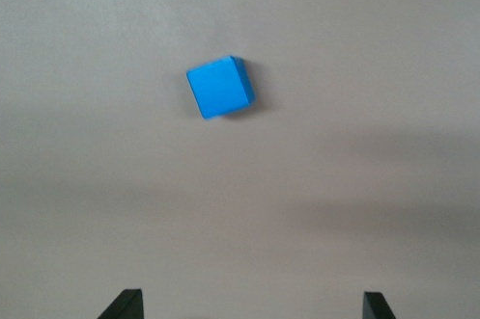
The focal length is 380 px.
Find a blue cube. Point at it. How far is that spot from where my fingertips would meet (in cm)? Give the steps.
Where the fingertips would meet: pixel (256, 301), depth: about 16.4 cm
Blue cube: pixel (219, 84), depth: about 34.8 cm
Ahead = object depth - fingertip depth = 34.8 - 16.4 = 18.4 cm
Right of the fingertips: about -4.7 cm
Down from the fingertips: about -13.5 cm
Total distance = sqrt(ahead^2 + right^2 + down^2) = sqrt(18.4^2 + (-4.7)^2 + (-13.5)^2) = 23.3 cm
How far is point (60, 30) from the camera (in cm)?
39.5
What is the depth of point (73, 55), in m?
0.401
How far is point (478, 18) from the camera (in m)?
0.367
